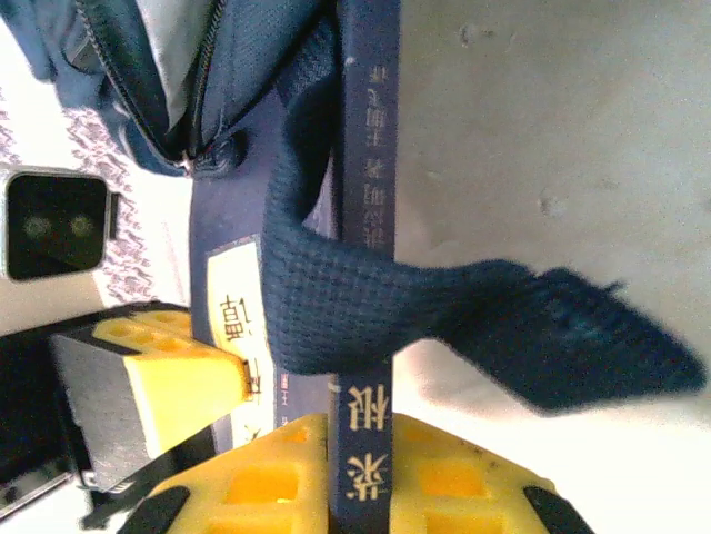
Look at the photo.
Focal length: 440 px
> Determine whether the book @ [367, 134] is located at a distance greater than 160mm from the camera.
No.
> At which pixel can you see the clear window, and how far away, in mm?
I can't find the clear window in this picture.
